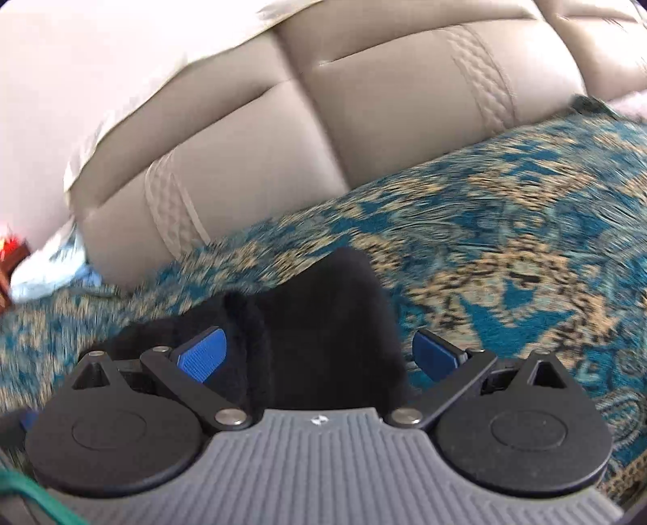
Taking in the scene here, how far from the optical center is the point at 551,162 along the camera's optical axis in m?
0.26

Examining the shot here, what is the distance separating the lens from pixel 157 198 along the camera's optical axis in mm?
550

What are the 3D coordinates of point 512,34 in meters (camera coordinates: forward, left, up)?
(0.410, -0.409, 0.473)

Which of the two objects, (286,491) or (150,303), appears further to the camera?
(150,303)

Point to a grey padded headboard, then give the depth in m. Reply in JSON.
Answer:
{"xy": [324, 141], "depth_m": 0.528}

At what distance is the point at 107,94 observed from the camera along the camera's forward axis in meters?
0.57

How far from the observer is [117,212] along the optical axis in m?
0.58

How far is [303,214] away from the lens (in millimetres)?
487

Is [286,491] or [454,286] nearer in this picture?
[286,491]

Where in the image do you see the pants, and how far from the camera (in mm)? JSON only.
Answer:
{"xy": [324, 323], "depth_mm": 204}

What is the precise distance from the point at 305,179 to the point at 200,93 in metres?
0.30

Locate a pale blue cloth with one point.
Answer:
(45,271)

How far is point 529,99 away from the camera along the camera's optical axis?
1.423 feet

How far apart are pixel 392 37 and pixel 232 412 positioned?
0.65m

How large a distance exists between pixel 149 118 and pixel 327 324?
0.62 metres

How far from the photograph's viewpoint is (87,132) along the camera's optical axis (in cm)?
58.1

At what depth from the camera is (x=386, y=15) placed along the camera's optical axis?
1.487 ft

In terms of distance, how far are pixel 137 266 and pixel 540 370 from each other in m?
0.72

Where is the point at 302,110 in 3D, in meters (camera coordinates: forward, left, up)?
(0.520, 0.034, 0.276)
